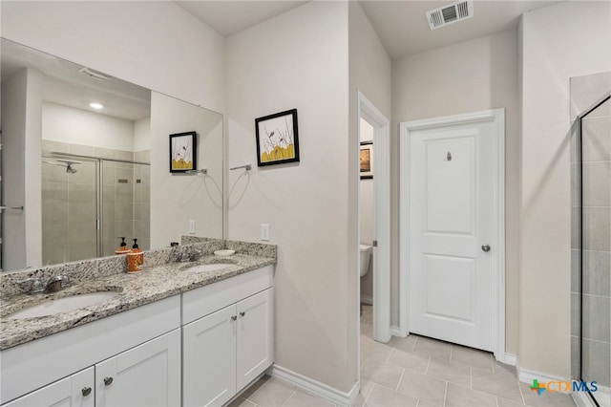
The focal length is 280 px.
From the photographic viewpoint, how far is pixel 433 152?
103 inches

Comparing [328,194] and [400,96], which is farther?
[400,96]

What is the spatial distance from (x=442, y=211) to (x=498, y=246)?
1.69 feet

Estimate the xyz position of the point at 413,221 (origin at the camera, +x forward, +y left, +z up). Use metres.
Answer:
(2.72, -1.05, -0.17)

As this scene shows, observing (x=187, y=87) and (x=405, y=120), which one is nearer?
(x=187, y=87)

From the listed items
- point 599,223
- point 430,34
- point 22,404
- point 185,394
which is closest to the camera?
point 22,404

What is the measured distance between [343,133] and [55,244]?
1.70 m

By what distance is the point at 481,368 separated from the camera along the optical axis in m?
2.21

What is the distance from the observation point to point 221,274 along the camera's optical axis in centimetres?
162

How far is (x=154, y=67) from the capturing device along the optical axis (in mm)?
1870

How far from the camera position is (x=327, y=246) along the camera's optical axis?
6.05 ft

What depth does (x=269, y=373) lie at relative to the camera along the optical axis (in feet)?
6.82

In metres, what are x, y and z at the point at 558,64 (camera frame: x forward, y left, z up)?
(1.94, -1.75, 0.96)

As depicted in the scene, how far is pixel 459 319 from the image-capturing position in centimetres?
254

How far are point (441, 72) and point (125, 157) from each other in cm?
265

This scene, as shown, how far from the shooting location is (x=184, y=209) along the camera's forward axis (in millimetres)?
2127

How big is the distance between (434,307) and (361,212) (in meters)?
1.37

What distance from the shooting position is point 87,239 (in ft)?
5.18

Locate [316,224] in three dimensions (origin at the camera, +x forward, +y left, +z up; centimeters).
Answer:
(189, -7, -14)

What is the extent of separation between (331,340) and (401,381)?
2.28ft

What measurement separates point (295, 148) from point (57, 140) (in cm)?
133

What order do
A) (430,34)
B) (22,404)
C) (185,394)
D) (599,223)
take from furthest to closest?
(430,34), (599,223), (185,394), (22,404)

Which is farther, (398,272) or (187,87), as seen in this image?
(398,272)
